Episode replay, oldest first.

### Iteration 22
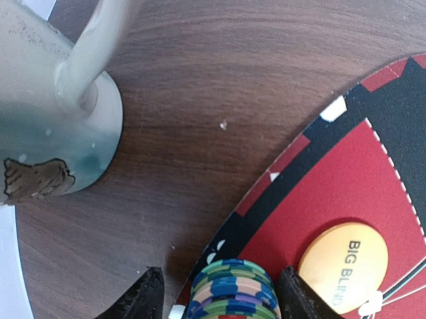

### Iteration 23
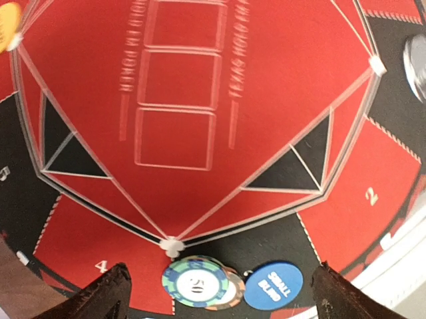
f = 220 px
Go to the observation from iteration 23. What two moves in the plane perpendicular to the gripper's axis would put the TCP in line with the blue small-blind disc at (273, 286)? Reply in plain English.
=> Correction is 1.6 inches to the right and 2.4 inches down.
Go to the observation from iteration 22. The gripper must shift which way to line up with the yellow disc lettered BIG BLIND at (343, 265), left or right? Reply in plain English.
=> I'd say right.

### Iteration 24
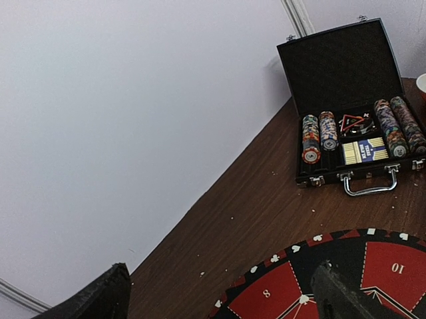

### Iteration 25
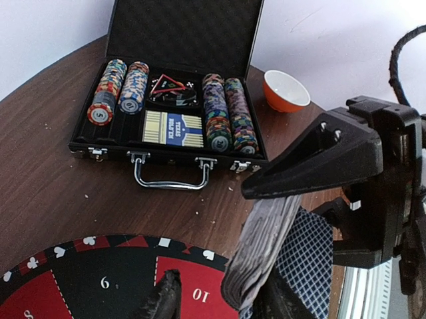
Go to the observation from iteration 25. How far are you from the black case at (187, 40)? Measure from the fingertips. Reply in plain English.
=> I'd put it at 16.9 inches.
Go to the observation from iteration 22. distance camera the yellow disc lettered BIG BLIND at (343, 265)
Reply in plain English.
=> The camera is 3.4 inches from the yellow disc lettered BIG BLIND at (343, 265).
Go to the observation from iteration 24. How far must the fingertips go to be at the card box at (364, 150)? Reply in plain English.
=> My estimate: 16.5 inches.
